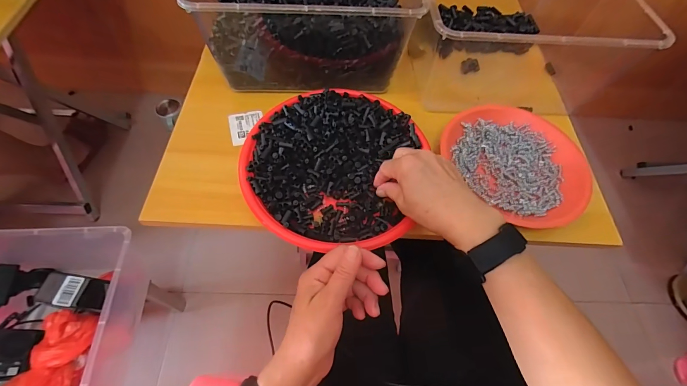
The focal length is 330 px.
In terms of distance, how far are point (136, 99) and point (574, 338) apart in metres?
1.382

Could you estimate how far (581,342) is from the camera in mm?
250

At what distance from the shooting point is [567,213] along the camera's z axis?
1.299 feet

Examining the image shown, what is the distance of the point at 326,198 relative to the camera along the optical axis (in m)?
0.408

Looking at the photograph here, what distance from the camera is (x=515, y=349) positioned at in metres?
0.291

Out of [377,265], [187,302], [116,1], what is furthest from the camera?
[116,1]

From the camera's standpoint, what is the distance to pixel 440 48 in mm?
559

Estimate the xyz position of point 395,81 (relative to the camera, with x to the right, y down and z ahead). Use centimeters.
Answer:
(8.6, -18.4, 53.7)

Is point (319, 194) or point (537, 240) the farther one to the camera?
point (537, 240)

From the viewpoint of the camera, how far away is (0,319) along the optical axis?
0.574 m

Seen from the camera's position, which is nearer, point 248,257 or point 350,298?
point 350,298

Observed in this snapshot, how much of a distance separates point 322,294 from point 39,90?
35.10 inches

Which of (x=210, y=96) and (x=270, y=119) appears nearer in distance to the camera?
(x=270, y=119)

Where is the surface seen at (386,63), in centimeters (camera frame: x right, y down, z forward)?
(6.1, -18.4, 46.5)

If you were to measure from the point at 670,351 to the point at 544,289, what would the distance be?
0.948 meters

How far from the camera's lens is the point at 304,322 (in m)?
0.279

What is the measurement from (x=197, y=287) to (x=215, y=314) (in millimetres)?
87

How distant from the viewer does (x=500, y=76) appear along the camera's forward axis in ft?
1.835

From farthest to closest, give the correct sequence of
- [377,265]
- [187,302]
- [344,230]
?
[187,302] → [344,230] → [377,265]

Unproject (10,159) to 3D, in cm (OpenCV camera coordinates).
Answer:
(-90.8, -9.0, 88.6)

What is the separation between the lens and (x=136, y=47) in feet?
3.440

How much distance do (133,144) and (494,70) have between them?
1098 mm

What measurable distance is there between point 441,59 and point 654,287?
0.927 metres
